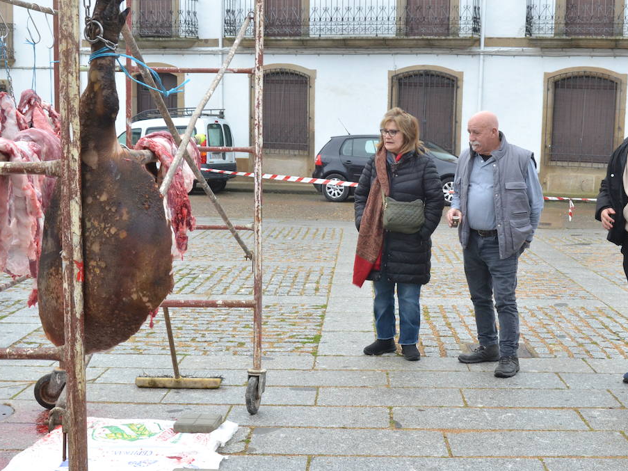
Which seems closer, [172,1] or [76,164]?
[76,164]

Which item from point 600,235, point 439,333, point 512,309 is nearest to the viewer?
point 512,309

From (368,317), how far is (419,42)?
1690 cm

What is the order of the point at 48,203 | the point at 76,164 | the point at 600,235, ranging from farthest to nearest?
the point at 600,235, the point at 48,203, the point at 76,164

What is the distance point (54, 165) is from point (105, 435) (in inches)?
88.3

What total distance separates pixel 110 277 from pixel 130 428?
1.90 m

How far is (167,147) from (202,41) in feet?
72.0

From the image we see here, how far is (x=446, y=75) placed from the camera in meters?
23.1

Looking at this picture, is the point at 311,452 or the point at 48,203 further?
the point at 311,452

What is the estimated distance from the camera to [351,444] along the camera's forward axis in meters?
4.28

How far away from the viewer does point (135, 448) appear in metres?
4.15

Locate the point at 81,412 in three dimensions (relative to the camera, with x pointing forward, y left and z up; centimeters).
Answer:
(246, 66, -51)

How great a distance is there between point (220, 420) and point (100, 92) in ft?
7.80

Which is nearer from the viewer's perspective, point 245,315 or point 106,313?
point 106,313

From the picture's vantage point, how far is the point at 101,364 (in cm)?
573

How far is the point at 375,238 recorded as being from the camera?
5.95 m

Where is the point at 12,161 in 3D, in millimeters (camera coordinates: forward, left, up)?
(2520, 868, 212)

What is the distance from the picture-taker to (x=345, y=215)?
1669cm

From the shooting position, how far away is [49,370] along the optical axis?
563 centimetres

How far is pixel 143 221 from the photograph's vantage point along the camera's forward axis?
8.97 ft

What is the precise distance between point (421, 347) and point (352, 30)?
18381 mm

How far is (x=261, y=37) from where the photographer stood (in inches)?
178

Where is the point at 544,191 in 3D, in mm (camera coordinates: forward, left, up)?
(22035, -6025, 1145)
